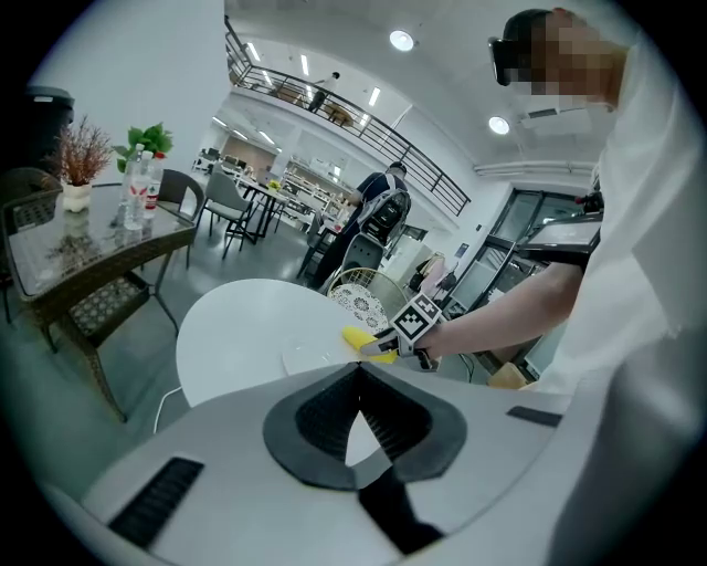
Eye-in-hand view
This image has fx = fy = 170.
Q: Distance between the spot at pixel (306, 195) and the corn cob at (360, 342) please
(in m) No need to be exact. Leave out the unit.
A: 4.9
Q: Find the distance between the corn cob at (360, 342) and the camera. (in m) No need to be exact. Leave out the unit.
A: 0.4
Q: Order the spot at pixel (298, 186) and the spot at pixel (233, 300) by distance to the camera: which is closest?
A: spot at pixel (233, 300)
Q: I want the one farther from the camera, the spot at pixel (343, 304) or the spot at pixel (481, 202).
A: spot at pixel (481, 202)
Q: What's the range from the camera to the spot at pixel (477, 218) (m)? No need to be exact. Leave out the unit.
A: 4.2
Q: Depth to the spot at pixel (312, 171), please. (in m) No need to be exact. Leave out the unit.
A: 4.0
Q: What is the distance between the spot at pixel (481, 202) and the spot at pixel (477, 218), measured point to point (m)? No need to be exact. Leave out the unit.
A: 0.6
